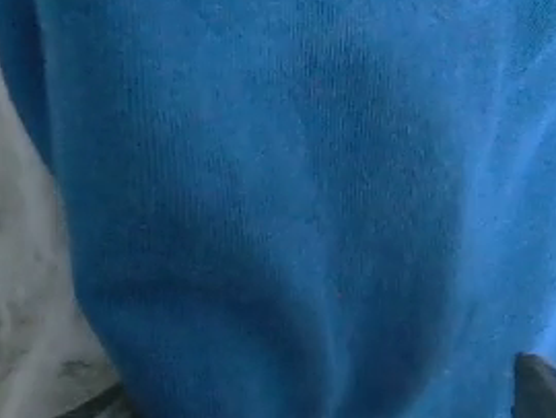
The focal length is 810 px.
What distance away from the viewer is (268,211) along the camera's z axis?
0.387 ft

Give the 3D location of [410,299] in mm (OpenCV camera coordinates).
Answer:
(23, 16, 139)

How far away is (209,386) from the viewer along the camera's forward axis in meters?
0.12

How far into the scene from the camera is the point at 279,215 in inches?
4.70

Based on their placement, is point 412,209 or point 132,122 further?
point 412,209

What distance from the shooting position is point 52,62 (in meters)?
0.11

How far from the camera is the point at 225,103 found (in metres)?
0.11

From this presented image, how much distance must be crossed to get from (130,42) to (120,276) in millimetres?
32

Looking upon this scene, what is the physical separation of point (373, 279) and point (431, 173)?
0.79 inches

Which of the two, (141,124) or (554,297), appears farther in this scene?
(554,297)

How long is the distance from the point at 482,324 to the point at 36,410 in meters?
0.09

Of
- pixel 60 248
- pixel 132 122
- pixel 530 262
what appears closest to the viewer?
pixel 132 122

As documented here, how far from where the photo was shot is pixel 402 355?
0.14 metres

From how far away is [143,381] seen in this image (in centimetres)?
11.7

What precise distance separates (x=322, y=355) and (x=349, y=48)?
0.05 metres

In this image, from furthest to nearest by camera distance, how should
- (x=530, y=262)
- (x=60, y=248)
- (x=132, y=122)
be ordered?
(x=530, y=262), (x=60, y=248), (x=132, y=122)

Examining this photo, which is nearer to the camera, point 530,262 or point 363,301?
point 363,301

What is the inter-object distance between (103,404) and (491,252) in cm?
8.1

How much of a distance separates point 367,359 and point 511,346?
0.04 m

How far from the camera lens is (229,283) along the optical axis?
0.386ft

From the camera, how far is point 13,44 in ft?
0.37

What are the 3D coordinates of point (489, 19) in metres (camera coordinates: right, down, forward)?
(0.035, -0.031, 0.133)

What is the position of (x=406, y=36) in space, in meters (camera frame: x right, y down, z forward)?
(0.020, -0.026, 0.123)
